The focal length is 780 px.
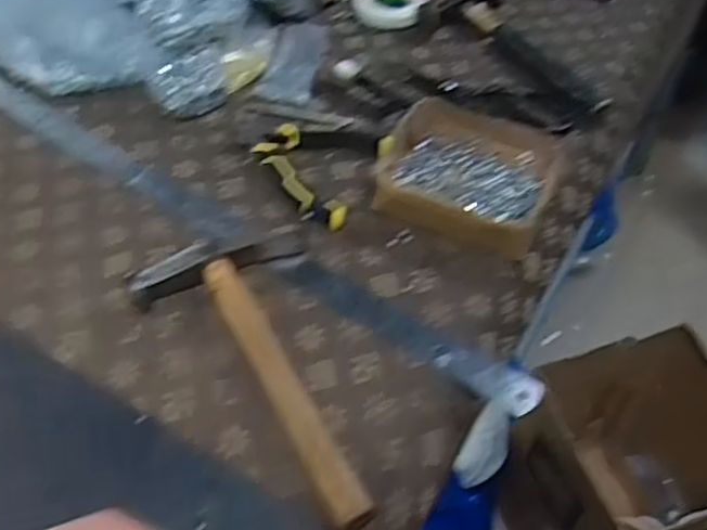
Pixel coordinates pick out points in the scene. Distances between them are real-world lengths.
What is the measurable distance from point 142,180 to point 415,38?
338 mm

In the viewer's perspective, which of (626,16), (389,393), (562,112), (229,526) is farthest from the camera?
(626,16)

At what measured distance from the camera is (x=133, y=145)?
0.688m

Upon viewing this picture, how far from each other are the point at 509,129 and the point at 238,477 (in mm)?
402

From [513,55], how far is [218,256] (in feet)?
1.279

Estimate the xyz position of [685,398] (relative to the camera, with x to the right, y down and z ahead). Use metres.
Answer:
(0.447, 0.179, 1.040)

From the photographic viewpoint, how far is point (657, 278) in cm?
159.5

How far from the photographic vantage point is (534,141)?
2.248 feet

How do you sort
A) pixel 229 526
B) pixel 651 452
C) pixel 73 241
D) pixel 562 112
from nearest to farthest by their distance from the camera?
pixel 229 526 < pixel 73 241 < pixel 562 112 < pixel 651 452

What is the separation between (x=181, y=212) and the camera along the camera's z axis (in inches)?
24.94

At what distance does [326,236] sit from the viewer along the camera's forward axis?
614mm

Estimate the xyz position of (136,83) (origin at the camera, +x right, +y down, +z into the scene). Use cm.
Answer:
(-20.5, -17.1, 73.6)

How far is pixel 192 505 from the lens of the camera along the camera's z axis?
461 millimetres

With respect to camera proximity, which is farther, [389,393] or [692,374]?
[692,374]

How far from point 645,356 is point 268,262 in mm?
680

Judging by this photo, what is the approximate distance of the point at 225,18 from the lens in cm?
75.4

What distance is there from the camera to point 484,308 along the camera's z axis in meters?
0.573

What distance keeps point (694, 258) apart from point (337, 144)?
1071 mm

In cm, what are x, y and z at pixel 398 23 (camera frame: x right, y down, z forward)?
(4.8, -25.8, 82.6)

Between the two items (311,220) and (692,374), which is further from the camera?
(692,374)

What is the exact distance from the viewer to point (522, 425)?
1080mm

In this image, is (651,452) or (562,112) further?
(651,452)

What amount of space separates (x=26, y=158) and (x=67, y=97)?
0.086 metres
